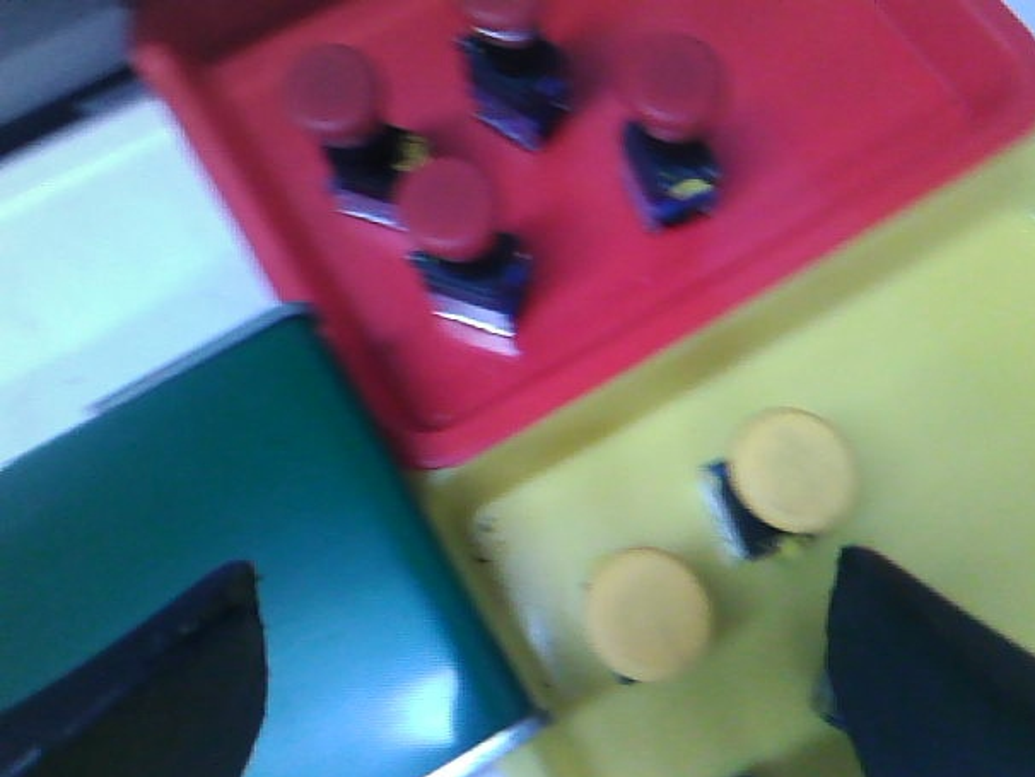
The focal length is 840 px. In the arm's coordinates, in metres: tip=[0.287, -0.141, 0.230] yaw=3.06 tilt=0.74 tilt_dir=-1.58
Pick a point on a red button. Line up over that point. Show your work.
Red button: pixel (673, 75)
Spot straight below the gripper: (601, 688)
Error right in the image ≈ 0.036 m
Error up in the image ≈ 0.198 m
Image right, in the arm's axes = (cos(yaw), sin(yaw)) = (cos(3.06), sin(3.06)) = (-0.997, 0.082)
Image up, in the arm's axes = (-sin(yaw), cos(yaw)) = (-0.082, -0.997)
Move = error right × image right + error up × image up = 0.036 × (-0.997, 0.082) + 0.198 × (-0.082, -0.997) = (-0.052, -0.194) m
Goal = tip + move = (0.287, -0.141) + (-0.052, -0.194) = (0.235, -0.335) m
Length of the move = √((-0.052)² + (-0.194)²) = 0.201 m
Lined up before moving (within 0.02 m)? 0.201 ≥ 0.02, so no
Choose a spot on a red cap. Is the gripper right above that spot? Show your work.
Red cap: pixel (446, 200)
Spot straight below the gripper: (601, 688)
Error right in the image ≈ -0.044 m
Error up in the image ≈ 0.154 m
Image right, in the arm's axes = (cos(yaw), sin(yaw)) = (cos(3.06), sin(3.06)) = (-0.997, 0.082)
Image up, in the arm's axes = (-sin(yaw), cos(yaw)) = (-0.082, -0.997)
Move = error right × image right + error up × image up = -0.044 × (-0.997, 0.082) + 0.154 × (-0.082, -0.997) = (0.031, -0.157) m
Goal = tip + move = (0.287, -0.141) + (0.031, -0.157) = (0.318, -0.298) m
Length of the move = √(0.031² + (-0.157)²) = 0.160 m
Lined up (within 0.02 m)? 0.160 ≥ 0.02, so no
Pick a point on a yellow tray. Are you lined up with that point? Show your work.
Yellow tray: pixel (940, 337)
Spot straight below the gripper: (601, 688)
Error right in the image ≈ 0.144 m
Error up in the image ≈ 0.133 m
Image right, in the arm's axes = (cos(yaw), sin(yaw)) = (cos(3.06), sin(3.06)) = (-0.997, 0.082)
Image up, in the arm's axes = (-sin(yaw), cos(yaw)) = (-0.082, -0.997)
Move = error right × image right + error up × image up = 0.144 × (-0.997, 0.082) + 0.133 × (-0.082, -0.997) = (-0.154, -0.121) m
Goal = tip + move = (0.287, -0.141) + (-0.154, -0.121) = (0.133, -0.262) m
Length of the move = √((-0.154)² + (-0.121)²) = 0.196 m
Lined up (within 0.02 m)? 0.196 ≥ 0.02, so no
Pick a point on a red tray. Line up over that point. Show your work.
Red tray: pixel (866, 101)
Spot straight below the gripper: (601, 688)
Error right in the image ≈ 0.128 m
Error up in the image ≈ 0.245 m
Image right, in the arm's axes = (cos(yaw), sin(yaw)) = (cos(3.06), sin(3.06)) = (-0.997, 0.082)
Image up, in the arm's axes = (-sin(yaw), cos(yaw)) = (-0.082, -0.997)
Move = error right × image right + error up × image up = 0.128 × (-0.997, 0.082) + 0.245 × (-0.082, -0.997) = (-0.148, -0.234) m
Goal = tip + move = (0.287, -0.141) + (-0.148, -0.234) = (0.139, -0.375) m
Length of the move = √((-0.148)² + (-0.234)²) = 0.277 m
Lined up before moving (within 0.02 m)? 0.277 ≥ 0.02, so no
